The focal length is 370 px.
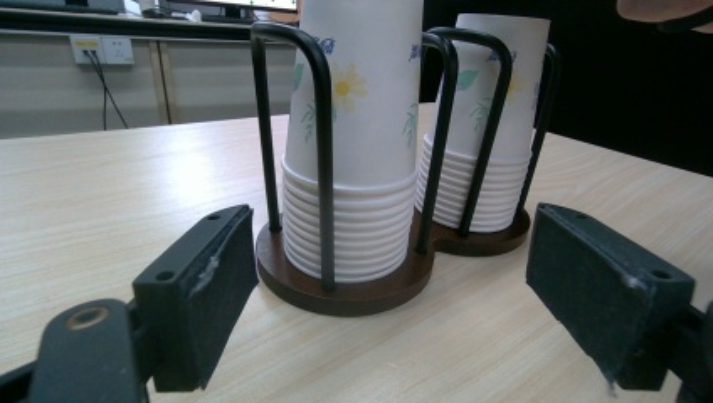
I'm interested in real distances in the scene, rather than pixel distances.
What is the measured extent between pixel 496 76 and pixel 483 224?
9.2 cm

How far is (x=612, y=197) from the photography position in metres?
0.350

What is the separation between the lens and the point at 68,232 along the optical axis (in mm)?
228

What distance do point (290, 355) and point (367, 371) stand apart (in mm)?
34

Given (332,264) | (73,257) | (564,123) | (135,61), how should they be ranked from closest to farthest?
(332,264) < (73,257) < (564,123) < (135,61)

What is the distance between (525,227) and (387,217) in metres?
0.132

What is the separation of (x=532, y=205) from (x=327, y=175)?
0.765 feet

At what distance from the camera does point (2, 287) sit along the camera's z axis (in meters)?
0.182

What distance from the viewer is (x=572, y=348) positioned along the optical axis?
0.175 metres

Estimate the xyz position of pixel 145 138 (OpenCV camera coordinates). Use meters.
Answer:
(-0.230, -0.069, 0.395)

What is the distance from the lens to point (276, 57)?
162.1 centimetres

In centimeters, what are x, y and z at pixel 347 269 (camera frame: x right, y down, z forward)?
(-0.5, 3.4, 18.3)

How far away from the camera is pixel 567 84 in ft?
2.473

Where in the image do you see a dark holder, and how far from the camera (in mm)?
[353, 291], 183 mm

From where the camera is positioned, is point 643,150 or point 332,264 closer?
point 332,264

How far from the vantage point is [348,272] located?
0.184 metres

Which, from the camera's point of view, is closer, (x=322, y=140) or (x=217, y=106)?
(x=322, y=140)

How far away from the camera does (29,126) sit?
1192 mm
